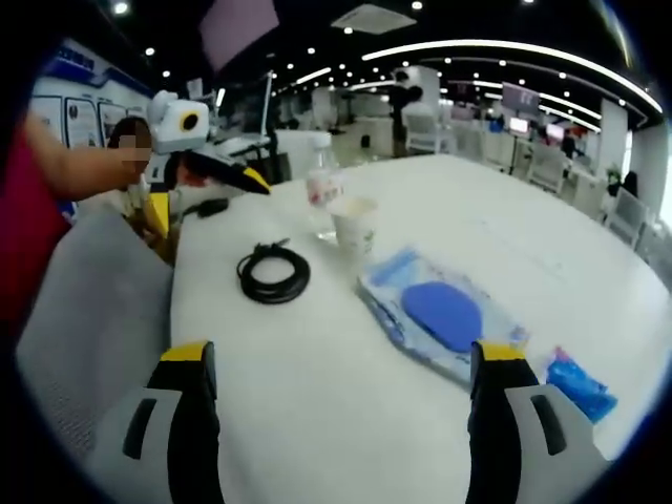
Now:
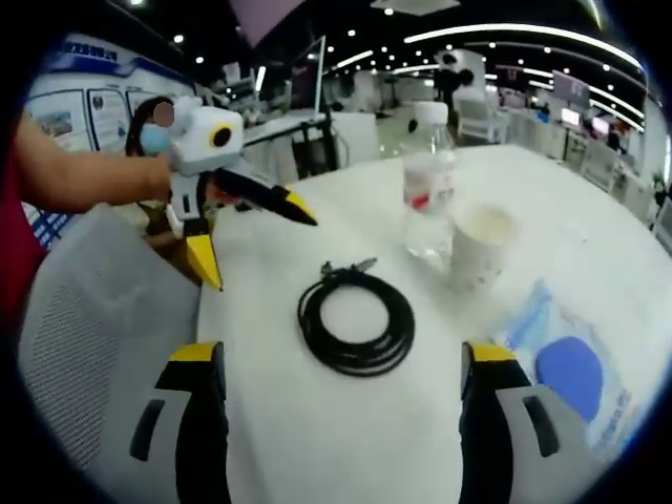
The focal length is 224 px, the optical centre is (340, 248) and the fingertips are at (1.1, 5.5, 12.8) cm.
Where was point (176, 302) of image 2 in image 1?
[156, 277]
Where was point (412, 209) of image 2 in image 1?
[311, 205]
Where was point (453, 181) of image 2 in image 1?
[334, 184]
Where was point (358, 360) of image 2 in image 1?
[270, 292]
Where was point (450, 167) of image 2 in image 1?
[335, 175]
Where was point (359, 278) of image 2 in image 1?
[277, 251]
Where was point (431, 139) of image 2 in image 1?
[319, 156]
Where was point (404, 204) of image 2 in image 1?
[308, 202]
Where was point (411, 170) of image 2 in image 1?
[309, 179]
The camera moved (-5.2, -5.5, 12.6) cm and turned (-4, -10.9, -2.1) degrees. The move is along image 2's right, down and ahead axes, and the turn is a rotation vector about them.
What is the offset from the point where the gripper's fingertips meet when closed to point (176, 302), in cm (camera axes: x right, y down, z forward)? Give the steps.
In image 1: (156, 277)
Lens distortion: too large to triangulate
Depth by eye ≈ 21.3 cm
Right of the camera ≈ -20.0 cm
Down from the camera ≈ 6.7 cm
From the fingertips = (right, down, depth) - fingertips = (-20.0, 6.7, 21.3) - (1.1, 5.5, 12.8) = (-21.1, 1.2, 8.5) cm
Between the fingers? no
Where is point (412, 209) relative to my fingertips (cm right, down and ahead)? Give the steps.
In image 1: (311, 205)
Lens distortion: small
Corrected for the turn = (311, 205) rotated by (4, 10.9, 2.1) degrees = (356, 189)
Disparity in x = 356 - 412 = -56 px
Pixels from centre = 356 - 340 = 16 px
Depth = (focal length × move right - pixels from centre × move ahead) / disparity = (224 × (-5.2) - 16 × 12.6) / (-56) = (-1164.8 - 201.6) / (-56) = -1366.4 / (-56) = 24.4 cm
Right of the camera ≈ 8.1 cm
Down from the camera ≈ -4.4 cm
From the fingertips = (right, down, depth) - fingertips = (8.1, -4.4, 24.4) - (1.1, 5.5, 12.8) = (7.0, -9.9, 11.6) cm
Between the fingers? no
